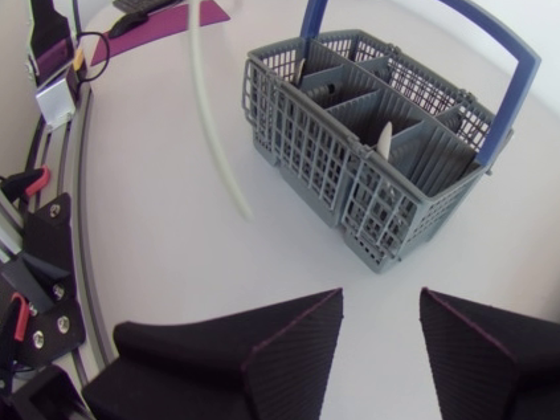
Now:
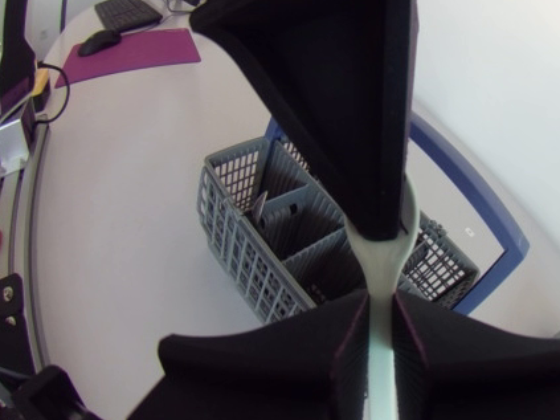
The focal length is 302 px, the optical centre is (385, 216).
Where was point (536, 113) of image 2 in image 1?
[558, 27]
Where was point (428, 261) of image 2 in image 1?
[464, 130]
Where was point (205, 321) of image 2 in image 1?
[252, 208]
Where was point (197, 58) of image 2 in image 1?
[226, 17]
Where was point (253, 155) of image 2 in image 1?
[291, 53]
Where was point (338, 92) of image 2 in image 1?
moved
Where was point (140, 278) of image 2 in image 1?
[189, 182]
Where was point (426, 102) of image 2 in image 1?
[452, 31]
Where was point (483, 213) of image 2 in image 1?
[492, 31]
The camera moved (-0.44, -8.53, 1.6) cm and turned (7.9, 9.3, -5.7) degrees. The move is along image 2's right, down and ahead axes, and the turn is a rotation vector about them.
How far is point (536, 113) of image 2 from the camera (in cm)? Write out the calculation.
Match in image 1: (558, 27)
Lens distortion: too large to triangulate
Estimated depth: about 62.1 cm
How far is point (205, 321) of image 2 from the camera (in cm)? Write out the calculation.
Match in image 1: (252, 208)
Lens distortion: too large to triangulate
Estimated depth: about 23.4 cm
